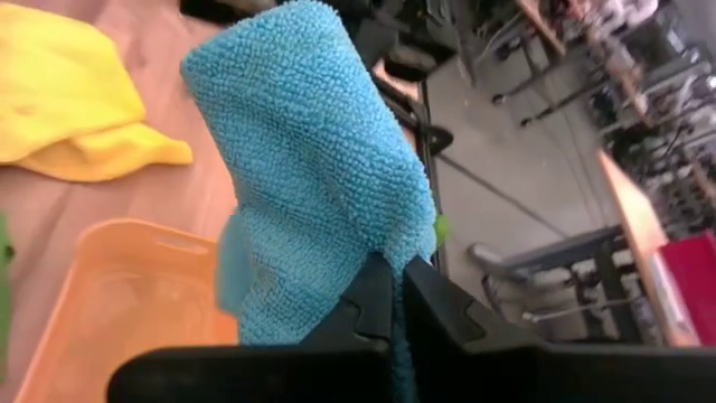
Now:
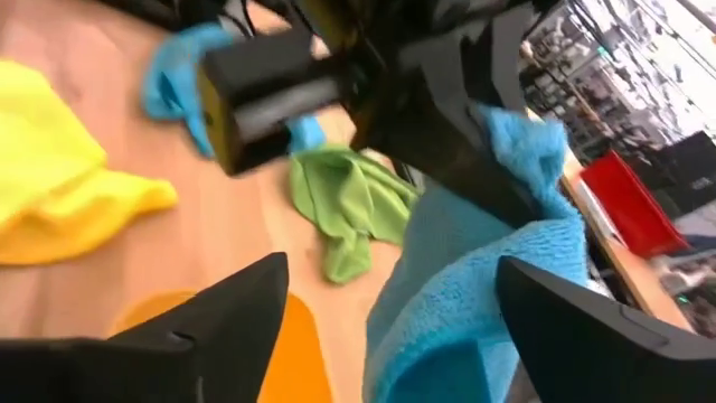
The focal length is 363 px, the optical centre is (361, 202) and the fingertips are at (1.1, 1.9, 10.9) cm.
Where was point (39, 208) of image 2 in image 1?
[75, 138]
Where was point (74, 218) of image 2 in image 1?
[100, 152]
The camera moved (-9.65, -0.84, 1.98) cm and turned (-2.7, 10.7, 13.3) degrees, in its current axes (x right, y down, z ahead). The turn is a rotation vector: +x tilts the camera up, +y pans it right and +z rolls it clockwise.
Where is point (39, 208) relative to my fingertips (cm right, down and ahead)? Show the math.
Same point in image 1: (75, 138)
Lens distortion: small
Corrected for the turn = (75, 138) rotated by (2.7, -10.7, -13.3) degrees = (-69, 196)
Disparity in x = -69 - 39 = -108 px
Pixels from centre = -69 - 361 = -430 px
Depth = (focal length × move right - pixels from centre × move ahead) / disparity = (363 × (-9.65) - (-430) × 1.98) / (-108) = (-3502.95 - (-851.4)) / (-108) = -2651.55 / (-108) = 24.6 cm
Right of the camera ≈ -22.1 cm
Down from the camera ≈ 0.4 cm
Offset = (right, down, depth) - fingertips = (-22.1, 0.4, 24.6) - (1.1, 1.9, 10.9) = (-23.2, -1.5, 13.7) cm
Is that point where the fingertips would close? no
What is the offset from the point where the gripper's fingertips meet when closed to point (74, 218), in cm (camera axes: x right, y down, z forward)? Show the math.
Same point in image 1: (100, 152)
Lens distortion: small
Corrected for the turn = (100, 152) rotated by (2.7, -10.7, -13.3) degrees = (-29, 206)
Disparity in x = -29 - 74 = -103 px
Pixels from centre = -29 - 361 = -390 px
Depth = (focal length × move right - pixels from centre × move ahead) / disparity = (363 × (-9.65) - (-390) × 1.98) / (-103) = (-3502.95 - (-772.2)) / (-103) = -2730.75 / (-103) = 26.5 cm
Right of the camera ≈ -21.3 cm
Down from the camera ≈ 1.2 cm
Offset = (right, down, depth) - fingertips = (-21.3, 1.2, 26.5) - (1.1, 1.9, 10.9) = (-22.4, -0.7, 15.6) cm
Is that point where the fingertips would close? no
